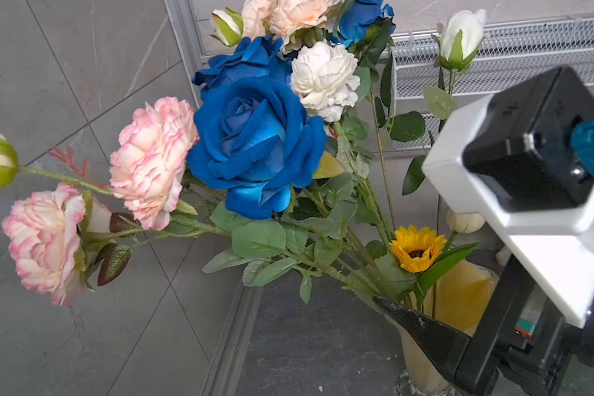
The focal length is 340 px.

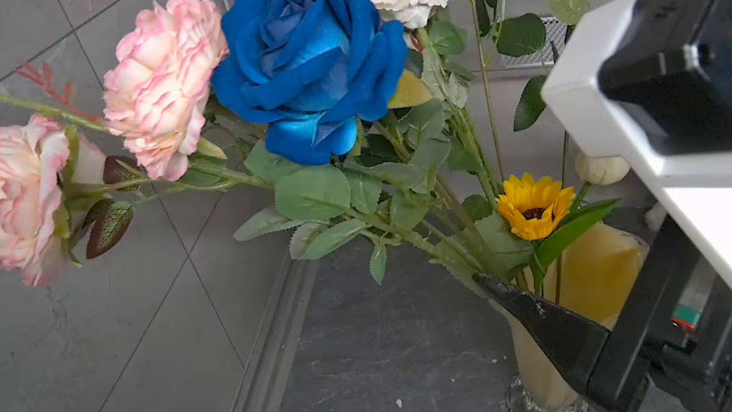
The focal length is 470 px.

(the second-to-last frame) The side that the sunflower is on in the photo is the right.
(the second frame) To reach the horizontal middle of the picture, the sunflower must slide left.
